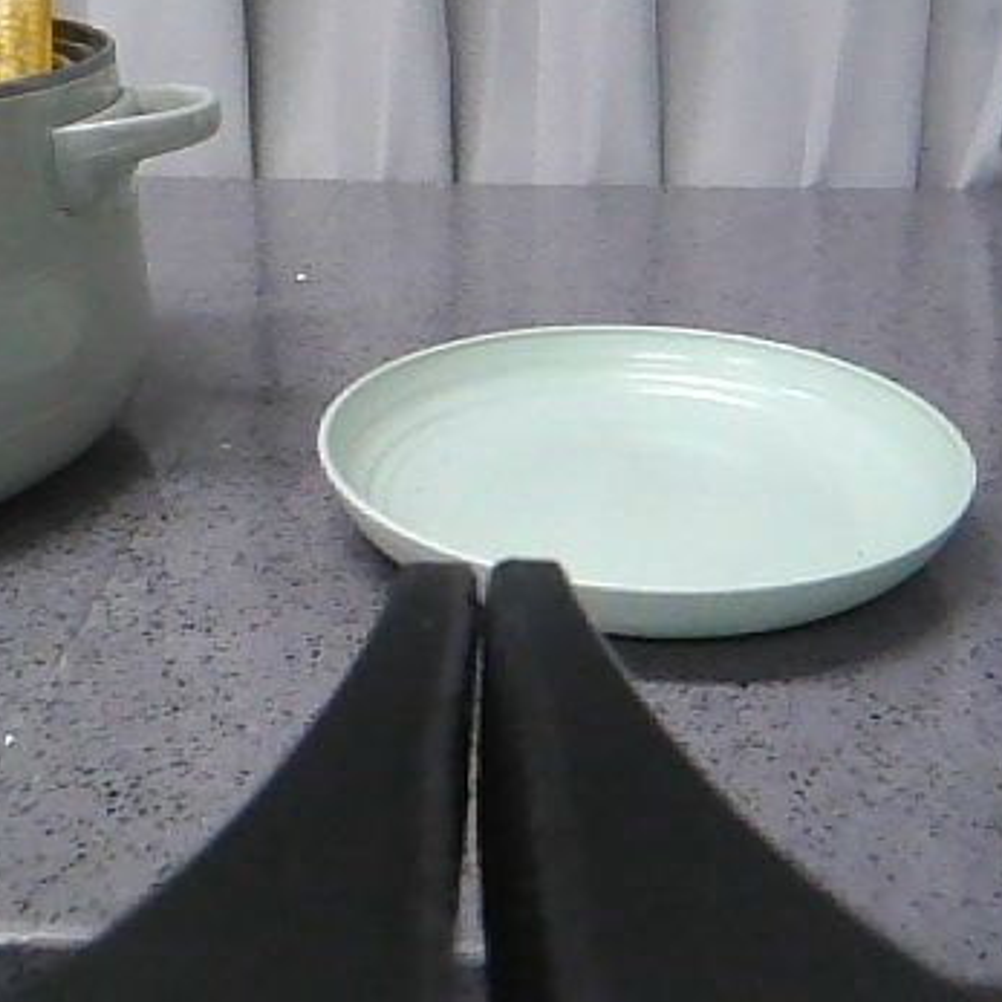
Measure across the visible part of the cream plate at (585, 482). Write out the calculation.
Physical size ≈ 18.6 cm
Edge pixels: (333, 482), (974, 482)
Size in pixels = 974 − 333 = 641 px
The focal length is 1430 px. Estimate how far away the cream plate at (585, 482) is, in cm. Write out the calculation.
Depth = focal length × physical size / size in pixels = 1430 × 18.6 / 641 = 41.5 cm
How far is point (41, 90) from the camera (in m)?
0.41
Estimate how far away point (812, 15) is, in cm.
85.7
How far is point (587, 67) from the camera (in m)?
0.87
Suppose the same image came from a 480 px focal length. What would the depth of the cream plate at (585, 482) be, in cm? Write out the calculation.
Depth = focal length × physical size / size in pixels = 480 × 18.6 / 641 = 13.9 cm
